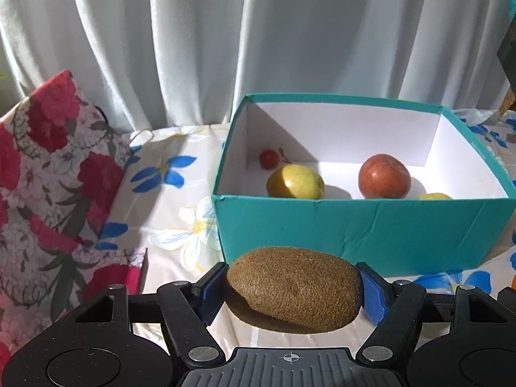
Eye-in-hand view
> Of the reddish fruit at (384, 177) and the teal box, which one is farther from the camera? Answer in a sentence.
The teal box is the more distant one.
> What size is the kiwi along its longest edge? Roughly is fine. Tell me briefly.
close to 6 cm
